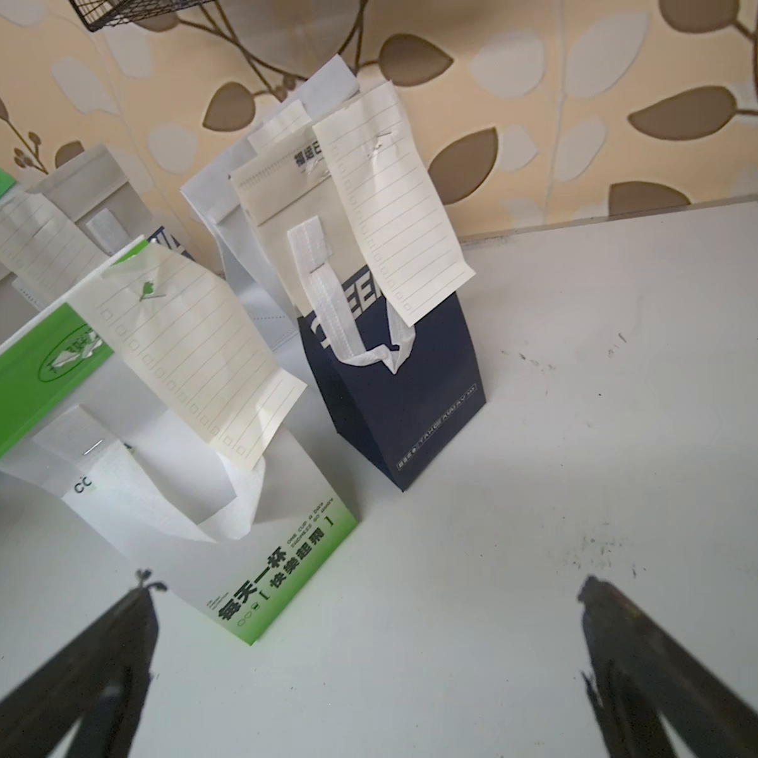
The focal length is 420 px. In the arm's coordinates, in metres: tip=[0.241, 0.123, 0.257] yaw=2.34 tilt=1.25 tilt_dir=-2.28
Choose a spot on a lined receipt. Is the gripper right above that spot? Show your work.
Lined receipt: at (383, 185)
Going straight down, the gripper lands at: (471, 743)
Gap right in the image ≈ 0.004 m
Gap up in the image ≈ 0.255 m
Image right, in the arm's axes = (cos(yaw), sin(yaw)) = (cos(2.34), sin(2.34)) = (-0.696, 0.718)
Image up, in the arm's axes = (-sin(yaw), cos(yaw)) = (-0.718, -0.696)
Move = gap right × image right + gap up × image up = 0.004 × (-0.696, 0.718) + 0.255 × (-0.718, -0.696) = (-0.186, -0.175) m
Target = tip + move = (0.241, 0.123) + (-0.186, -0.175) = (0.055, -0.052) m
Length of the move = √((-0.186)² + (-0.175)²) = 0.255 m
Lined up (within 0.02 m)? 0.255 ≥ 0.02, so no
